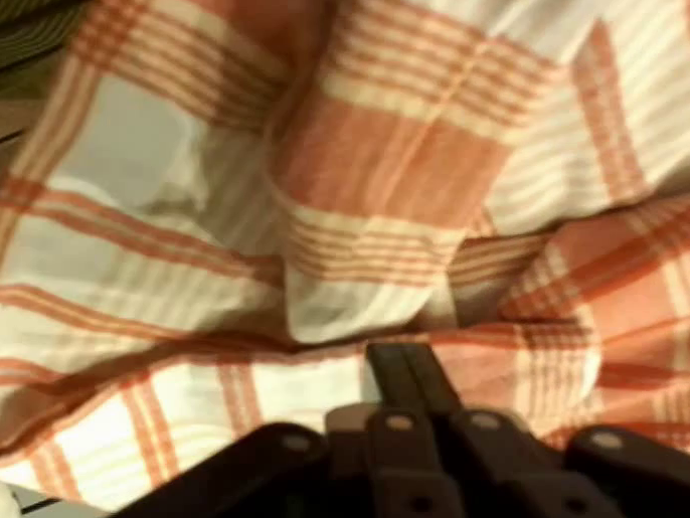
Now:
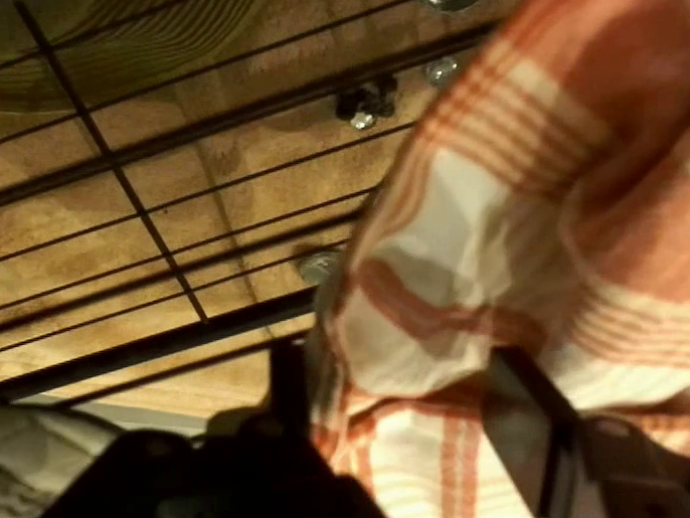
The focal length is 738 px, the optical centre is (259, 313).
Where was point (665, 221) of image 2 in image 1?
[322, 141]
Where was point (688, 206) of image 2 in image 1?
[336, 125]
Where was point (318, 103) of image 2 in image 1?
hidden
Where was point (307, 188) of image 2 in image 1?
hidden
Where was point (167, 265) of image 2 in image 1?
hidden
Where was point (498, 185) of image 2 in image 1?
[195, 120]
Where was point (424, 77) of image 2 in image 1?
hidden
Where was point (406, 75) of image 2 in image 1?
hidden
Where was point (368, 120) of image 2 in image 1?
hidden
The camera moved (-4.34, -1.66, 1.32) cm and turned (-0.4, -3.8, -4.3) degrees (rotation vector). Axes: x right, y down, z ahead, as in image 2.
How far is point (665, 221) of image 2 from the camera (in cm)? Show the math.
Same point in image 1: (322, 141)
Lens distortion: small
Without the rotation = (322, 141) rotated by (0.4, 3.8, 4.3) degrees = (385, 141)
Shift in x = 385 - 665 = -280 px
Pixels from centre = 385 - 259 = 126 px
Depth = (focal length * move right - pixels from centre * move ahead) / shift = (738 * (-4.34) - 126 * 1.32) / (-280) = (-3202.92 - 166.32) / (-280) = -3369.24 / (-280) = 12.0 cm
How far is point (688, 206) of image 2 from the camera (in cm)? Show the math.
Same point in image 1: (336, 125)
Lens distortion: small
Without the rotation = (336, 125) rotated by (0.4, 3.8, 4.3) degrees = (400, 126)
Shift in x = 400 - 688 = -288 px
Pixels from centre = 400 - 259 = 141 px
Depth = (focal length * move right - pixels from centre * move ahead) / shift = (738 * (-4.34) - 141 * 1.32) / (-288) = (-3202.92 - 186.12) / (-288) = -3389.04 / (-288) = 11.8 cm
